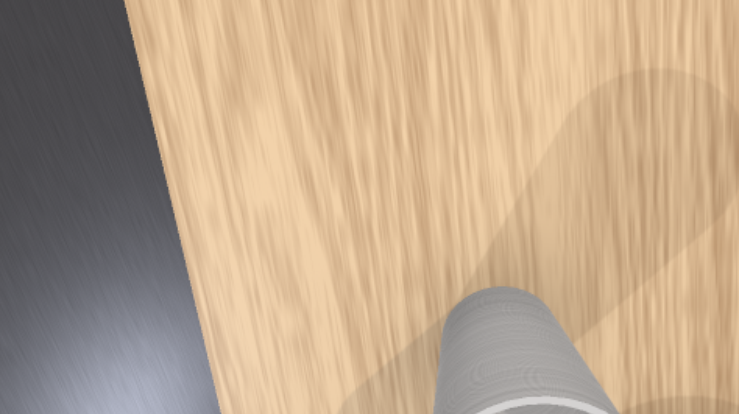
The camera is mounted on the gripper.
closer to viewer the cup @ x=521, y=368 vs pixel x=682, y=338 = The cup @ x=521, y=368
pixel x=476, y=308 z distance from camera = 34.8 cm
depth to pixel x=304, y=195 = 35.2 cm
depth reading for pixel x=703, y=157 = 34.0 cm
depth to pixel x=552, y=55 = 32.6 cm
